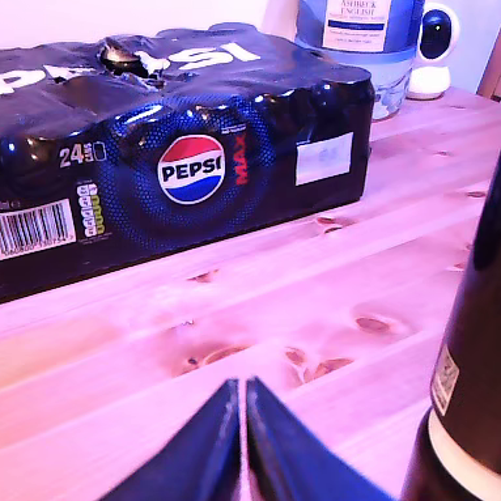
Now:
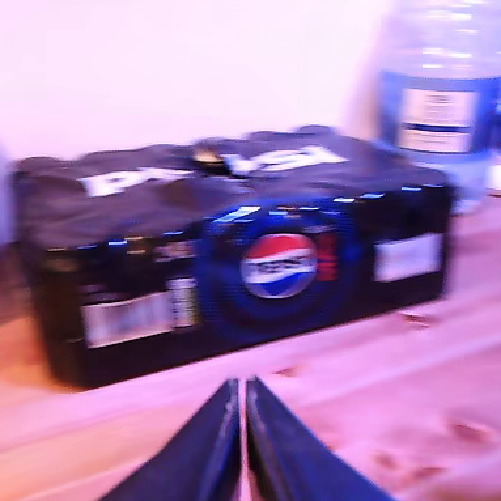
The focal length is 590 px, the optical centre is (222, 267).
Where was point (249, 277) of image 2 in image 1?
[161, 182]
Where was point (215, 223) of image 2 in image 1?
[122, 123]
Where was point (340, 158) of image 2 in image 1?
[256, 56]
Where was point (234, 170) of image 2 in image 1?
[144, 69]
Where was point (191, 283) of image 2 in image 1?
[99, 189]
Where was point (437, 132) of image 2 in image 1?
[357, 30]
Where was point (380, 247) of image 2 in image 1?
[297, 149]
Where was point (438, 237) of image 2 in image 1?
[356, 137]
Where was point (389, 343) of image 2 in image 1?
[304, 246]
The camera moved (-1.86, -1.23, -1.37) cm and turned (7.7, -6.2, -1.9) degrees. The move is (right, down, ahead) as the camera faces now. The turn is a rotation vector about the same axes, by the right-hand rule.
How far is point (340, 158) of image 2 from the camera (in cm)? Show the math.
Same point in image 1: (256, 56)
Lens distortion: small
Corrected for the turn = (256, 56) rotated by (-7.7, 6.2, 1.9) degrees = (324, 142)
Disparity in x = 324 - 340 = -16 px
Pixels from centre = 324 - 222 = 102 px
Depth = (focal length * move right - pixels from centre * move ahead) / disparity = (590 * (-1.86) - 102 * (-1.37)) / (-16) = (-1097.4 - (-139.74)) / (-16) = -957.66 / (-16) = 59.9 cm
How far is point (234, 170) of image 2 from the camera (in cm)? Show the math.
Same point in image 1: (144, 69)
Lens distortion: small
Corrected for the turn = (144, 69) rotated by (-7.7, 6.2, 1.9) degrees = (215, 154)
Disparity in x = 215 - 234 = -19 px
Pixels from centre = 215 - 222 = -7 px
Depth = (focal length * move right - pixels from centre * move ahead) / disparity = (590 * (-1.86) - (-7) * (-1.37)) / (-19) = (-1097.4 - 9.59) / (-19) = -1106.99 / (-19) = 58.3 cm
